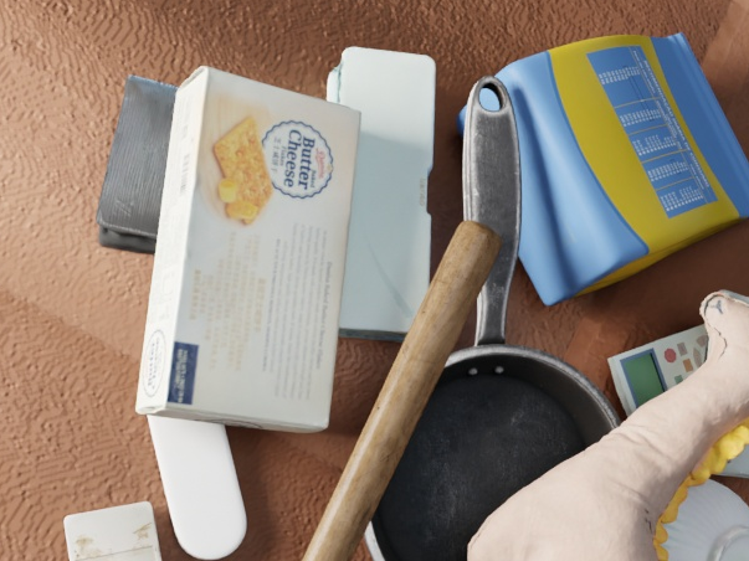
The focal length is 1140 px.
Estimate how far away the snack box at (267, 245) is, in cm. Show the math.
Edges: (271, 86), (230, 425)
Physical span: about 21.1 cm
Apparent span = sqrt((271 - 230)^2 + (425 - 86)^2) = 341 px
Distance from the camera = focal length * physical span / apparent span = 1140 * 21.1 / 341 = 70.5 cm
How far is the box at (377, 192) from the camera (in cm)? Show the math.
Edges: (381, 49), (381, 340)
Physical span: about 19.6 cm
Apparent span = 340 - 49 = 291 px
Distance from the camera = focal length * physical span / apparent span = 1140 * 19.6 / 291 = 76.8 cm
